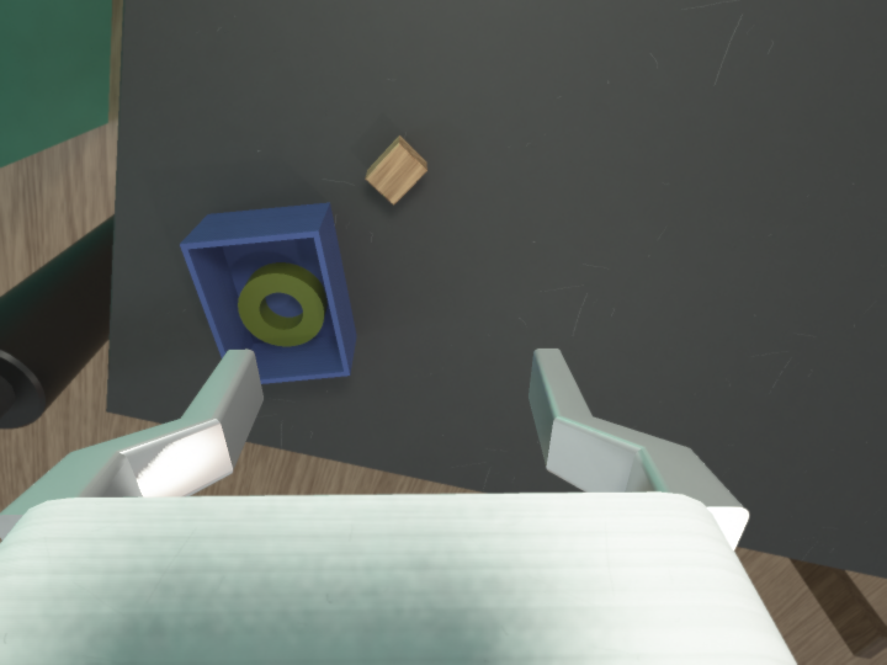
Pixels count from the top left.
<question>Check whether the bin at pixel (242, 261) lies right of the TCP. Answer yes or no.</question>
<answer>No.</answer>
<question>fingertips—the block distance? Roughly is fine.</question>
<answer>0.23 metres.</answer>
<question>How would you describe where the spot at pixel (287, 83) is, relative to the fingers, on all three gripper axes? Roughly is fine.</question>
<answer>0.08 metres to the left, 0.05 metres up, 0.25 metres forward.</answer>
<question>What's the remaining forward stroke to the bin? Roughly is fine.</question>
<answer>0.24 metres.</answer>
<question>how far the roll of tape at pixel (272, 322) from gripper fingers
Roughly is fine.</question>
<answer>0.28 metres.</answer>
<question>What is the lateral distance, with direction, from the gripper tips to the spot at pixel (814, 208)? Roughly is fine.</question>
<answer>0.30 metres to the right.</answer>
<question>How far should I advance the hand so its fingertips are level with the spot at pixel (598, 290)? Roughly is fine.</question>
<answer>0.25 metres.</answer>
